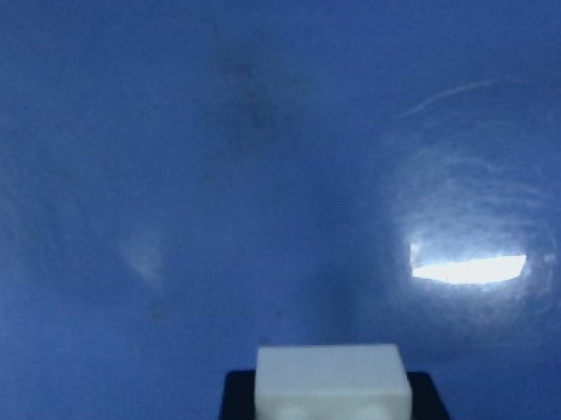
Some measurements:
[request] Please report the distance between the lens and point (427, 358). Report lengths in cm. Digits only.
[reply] 18.8
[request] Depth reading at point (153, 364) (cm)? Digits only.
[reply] 18.5
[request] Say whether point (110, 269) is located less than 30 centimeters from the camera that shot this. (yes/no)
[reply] Yes
